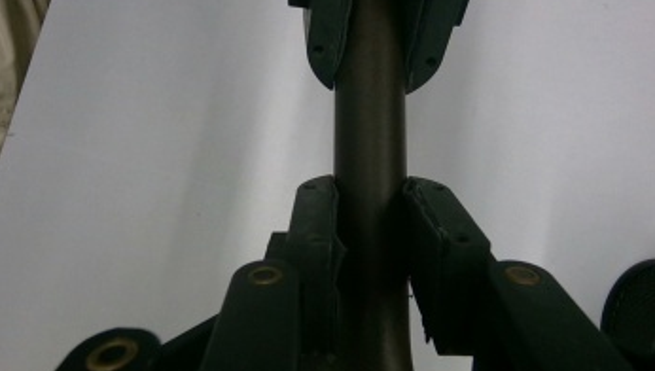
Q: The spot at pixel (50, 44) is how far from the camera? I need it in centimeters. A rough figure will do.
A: Around 17 centimeters
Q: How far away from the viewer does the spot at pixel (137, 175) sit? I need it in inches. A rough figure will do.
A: Around 7 inches
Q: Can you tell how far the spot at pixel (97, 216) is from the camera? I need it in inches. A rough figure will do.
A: Around 7 inches
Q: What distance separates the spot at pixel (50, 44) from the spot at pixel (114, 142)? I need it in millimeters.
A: Around 48 millimeters
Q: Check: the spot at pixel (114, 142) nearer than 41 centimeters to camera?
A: Yep
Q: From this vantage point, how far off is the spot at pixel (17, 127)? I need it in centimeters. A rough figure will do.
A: Around 17 centimeters
